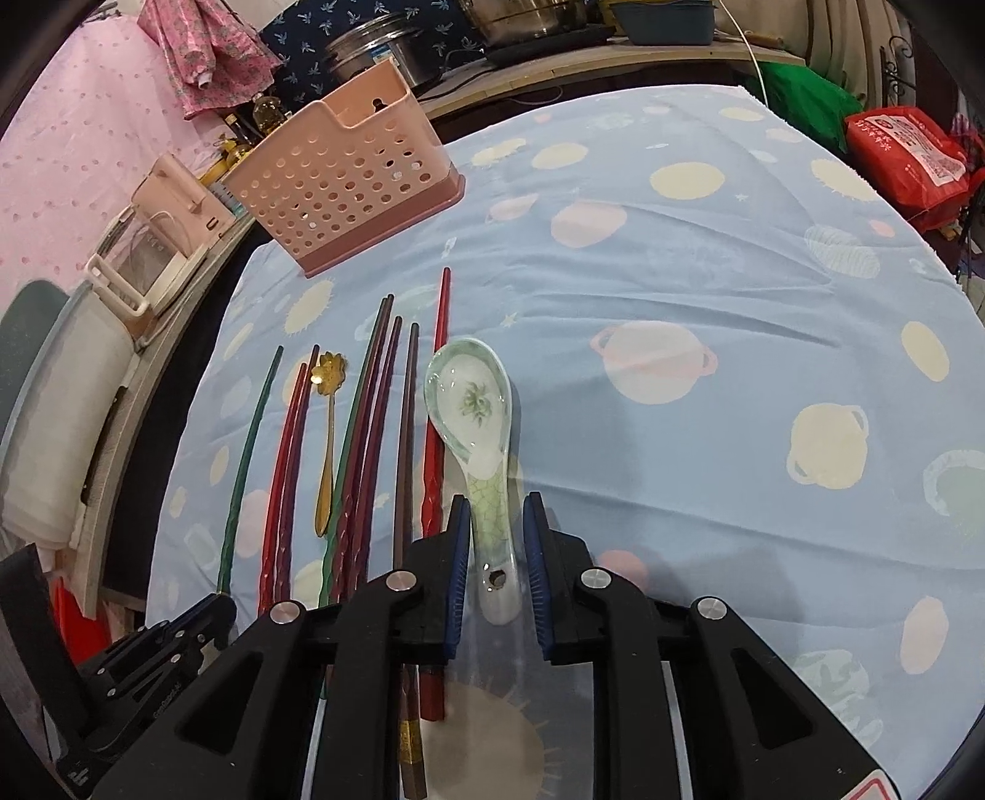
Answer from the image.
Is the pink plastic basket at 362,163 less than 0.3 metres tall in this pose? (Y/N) Y.
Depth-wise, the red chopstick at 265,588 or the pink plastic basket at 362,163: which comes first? The red chopstick.
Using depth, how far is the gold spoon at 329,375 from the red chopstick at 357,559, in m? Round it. 0.12 metres.
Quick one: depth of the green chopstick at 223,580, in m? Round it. 0.19 metres.
